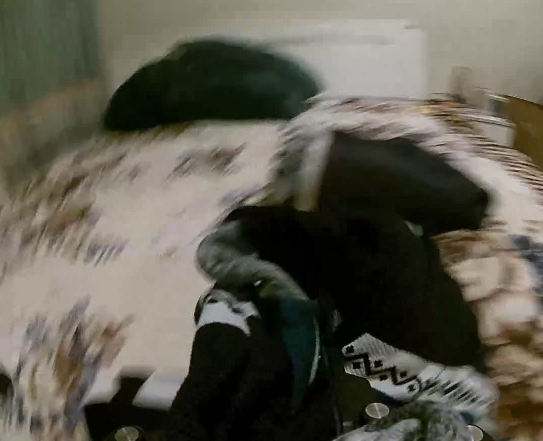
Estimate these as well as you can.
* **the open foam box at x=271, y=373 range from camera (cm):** Not in this picture.
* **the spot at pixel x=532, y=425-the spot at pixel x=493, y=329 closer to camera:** spot at pixel x=532, y=425
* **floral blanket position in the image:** x=74, y=257
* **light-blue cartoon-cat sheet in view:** No.
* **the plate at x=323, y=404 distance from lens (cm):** Not in frame.
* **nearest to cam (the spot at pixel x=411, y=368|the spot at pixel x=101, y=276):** spot at pixel x=411, y=368
